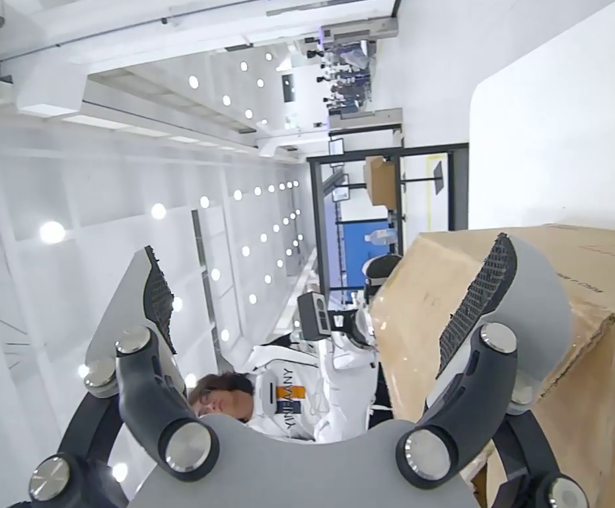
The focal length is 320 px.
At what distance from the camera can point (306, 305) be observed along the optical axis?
0.446 meters

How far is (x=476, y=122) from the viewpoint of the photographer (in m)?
0.517

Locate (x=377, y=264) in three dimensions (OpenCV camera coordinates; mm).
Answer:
(93, 15, 444)

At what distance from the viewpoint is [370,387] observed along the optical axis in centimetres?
60.3

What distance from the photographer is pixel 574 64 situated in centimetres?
26.5

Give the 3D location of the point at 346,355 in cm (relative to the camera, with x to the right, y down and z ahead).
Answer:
(6.0, 17.3, 54.5)

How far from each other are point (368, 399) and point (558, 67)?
592 millimetres

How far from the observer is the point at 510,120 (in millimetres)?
405

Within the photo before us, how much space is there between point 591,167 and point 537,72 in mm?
137

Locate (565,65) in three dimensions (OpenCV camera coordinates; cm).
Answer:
(25.8, -18.8, 27.6)

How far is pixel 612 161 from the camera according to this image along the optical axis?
9.65 inches

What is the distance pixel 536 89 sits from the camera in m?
0.333

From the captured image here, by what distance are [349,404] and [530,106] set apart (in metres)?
0.567

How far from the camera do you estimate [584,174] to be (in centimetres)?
28.1

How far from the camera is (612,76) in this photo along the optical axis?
8.91 inches
